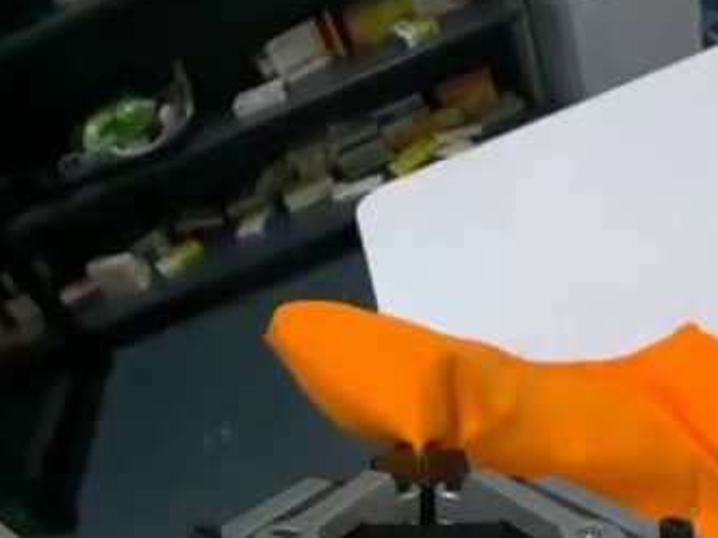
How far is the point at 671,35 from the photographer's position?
1.622 m

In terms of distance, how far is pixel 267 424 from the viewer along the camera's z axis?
1.677 metres

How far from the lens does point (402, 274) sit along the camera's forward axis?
530mm

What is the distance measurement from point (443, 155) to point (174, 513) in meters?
1.086

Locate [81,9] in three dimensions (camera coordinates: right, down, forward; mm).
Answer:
(-589, -549, 1538)

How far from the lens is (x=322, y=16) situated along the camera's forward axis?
175.1 cm

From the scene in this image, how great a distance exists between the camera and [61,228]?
79.73 inches

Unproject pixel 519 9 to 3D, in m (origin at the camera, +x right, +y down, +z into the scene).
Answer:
(0.365, -0.587, 1.619)

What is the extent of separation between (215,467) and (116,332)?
0.731 meters

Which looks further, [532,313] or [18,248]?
[18,248]

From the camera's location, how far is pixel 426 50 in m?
1.620

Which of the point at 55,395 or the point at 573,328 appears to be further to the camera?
the point at 55,395

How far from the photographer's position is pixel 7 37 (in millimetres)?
1570

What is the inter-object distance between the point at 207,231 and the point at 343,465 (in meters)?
0.857

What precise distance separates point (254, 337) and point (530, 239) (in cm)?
148.6

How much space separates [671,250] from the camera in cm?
44.7

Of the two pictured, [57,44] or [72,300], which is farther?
[72,300]
